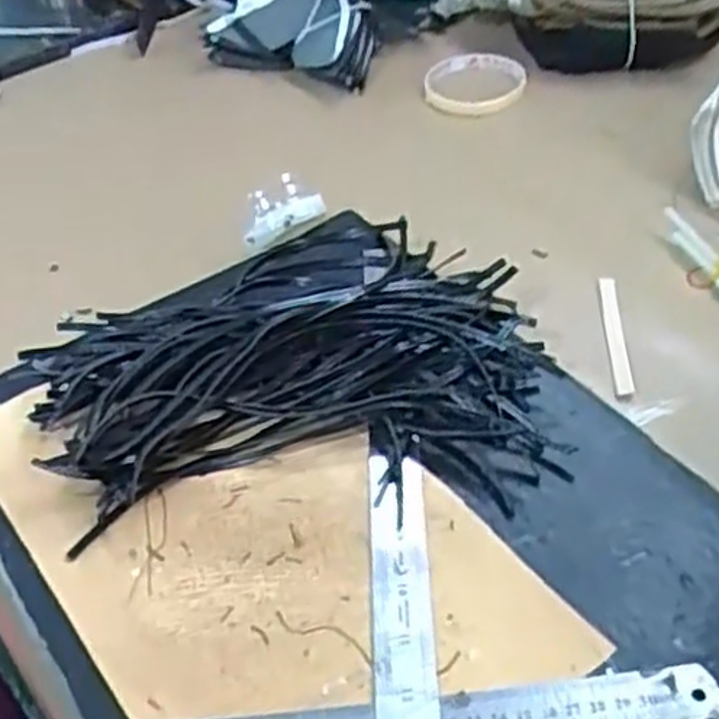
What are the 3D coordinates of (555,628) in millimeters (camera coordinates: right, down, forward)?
(84, 116, 398)

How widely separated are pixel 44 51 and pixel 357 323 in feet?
1.742

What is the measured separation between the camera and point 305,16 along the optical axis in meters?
0.790

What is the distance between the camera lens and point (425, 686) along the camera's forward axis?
0.384 m

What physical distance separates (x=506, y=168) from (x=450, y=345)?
0.264 m

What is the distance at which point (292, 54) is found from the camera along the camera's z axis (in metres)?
0.809

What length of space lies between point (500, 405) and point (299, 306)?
12.5 centimetres

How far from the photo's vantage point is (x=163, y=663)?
40.0 centimetres

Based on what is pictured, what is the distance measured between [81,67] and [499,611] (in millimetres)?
668

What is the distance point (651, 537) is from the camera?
431mm

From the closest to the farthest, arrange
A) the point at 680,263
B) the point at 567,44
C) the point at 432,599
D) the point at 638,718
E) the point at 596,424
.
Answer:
the point at 638,718 < the point at 432,599 < the point at 596,424 < the point at 680,263 < the point at 567,44

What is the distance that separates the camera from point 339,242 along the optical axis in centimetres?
60.3

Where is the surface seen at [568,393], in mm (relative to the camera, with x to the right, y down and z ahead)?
(110, 18, 492)

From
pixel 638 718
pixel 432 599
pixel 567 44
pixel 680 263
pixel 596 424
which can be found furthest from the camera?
pixel 567 44

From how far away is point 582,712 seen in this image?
0.370 m

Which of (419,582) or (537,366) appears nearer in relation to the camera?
(419,582)

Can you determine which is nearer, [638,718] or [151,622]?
[638,718]

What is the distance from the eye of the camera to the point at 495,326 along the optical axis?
1.649 ft

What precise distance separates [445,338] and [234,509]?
0.143m

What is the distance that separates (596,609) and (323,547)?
4.98 inches

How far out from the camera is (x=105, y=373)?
500 millimetres

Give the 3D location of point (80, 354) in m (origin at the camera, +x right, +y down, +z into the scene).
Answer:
(-0.150, -0.003, 0.501)

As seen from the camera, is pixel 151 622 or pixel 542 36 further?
pixel 542 36
